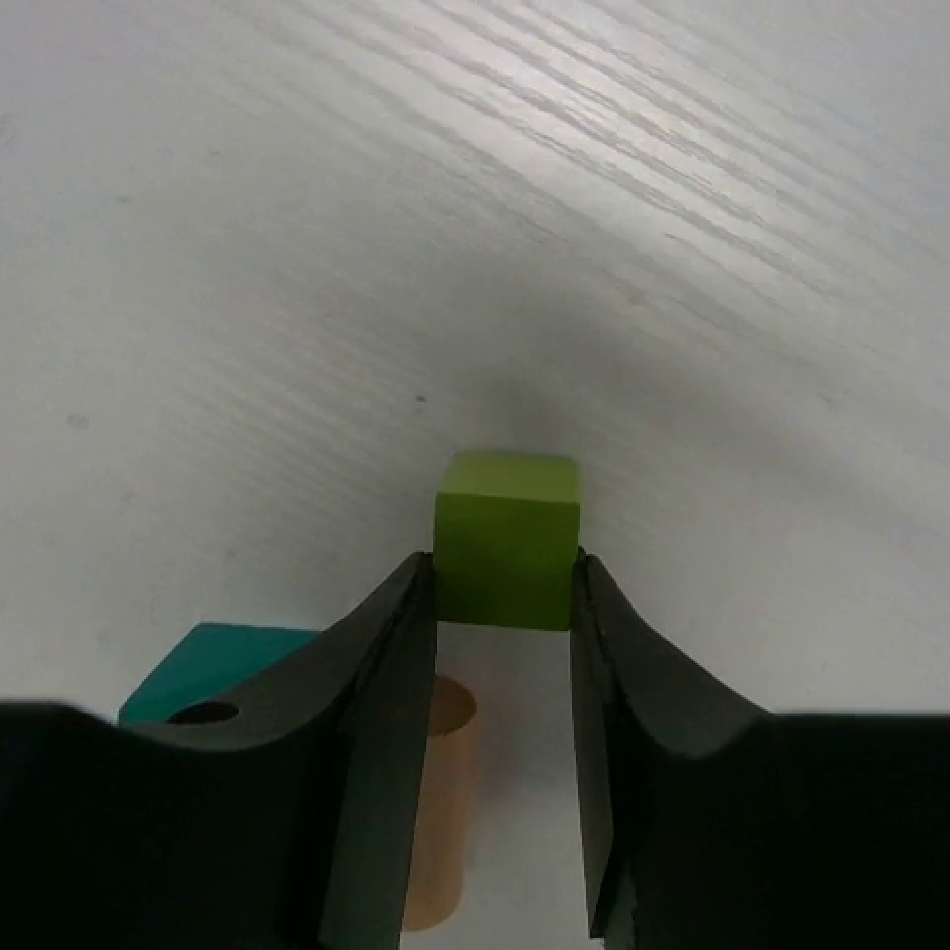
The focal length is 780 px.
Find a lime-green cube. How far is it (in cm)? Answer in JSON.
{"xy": [509, 509], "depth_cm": 13.2}
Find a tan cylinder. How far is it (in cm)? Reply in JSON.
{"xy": [448, 780], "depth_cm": 15.9}
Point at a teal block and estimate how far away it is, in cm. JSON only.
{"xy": [214, 658], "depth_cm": 15.8}
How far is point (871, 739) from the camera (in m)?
0.034
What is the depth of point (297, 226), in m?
0.145
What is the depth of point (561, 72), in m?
0.137
